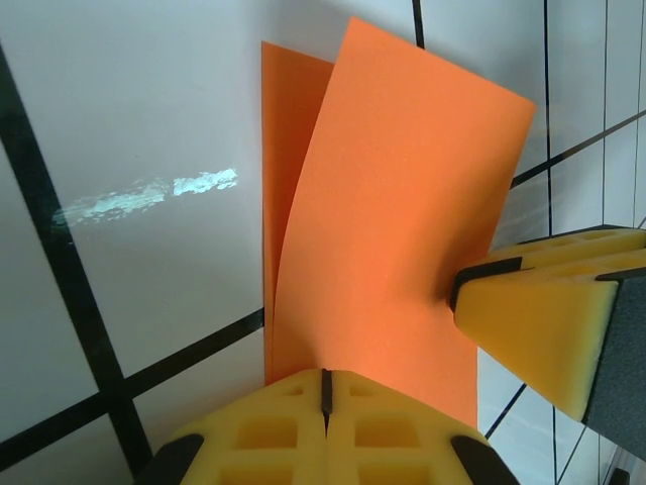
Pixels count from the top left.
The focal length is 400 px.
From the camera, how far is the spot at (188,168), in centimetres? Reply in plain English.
Looks like 7.0 cm.
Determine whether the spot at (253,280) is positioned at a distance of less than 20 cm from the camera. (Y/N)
Y
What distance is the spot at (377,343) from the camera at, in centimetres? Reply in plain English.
Estimated at 11.0 cm.
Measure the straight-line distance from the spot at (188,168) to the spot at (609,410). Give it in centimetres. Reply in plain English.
It comes to 10.8 cm.
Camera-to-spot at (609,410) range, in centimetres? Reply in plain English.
The depth is 9.3 cm.
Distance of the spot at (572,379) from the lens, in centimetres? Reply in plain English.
Its depth is about 9.4 cm.
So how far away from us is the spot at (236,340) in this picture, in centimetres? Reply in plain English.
8.0 cm.
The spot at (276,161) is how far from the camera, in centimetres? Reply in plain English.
Roughly 8.3 cm from the viewpoint.
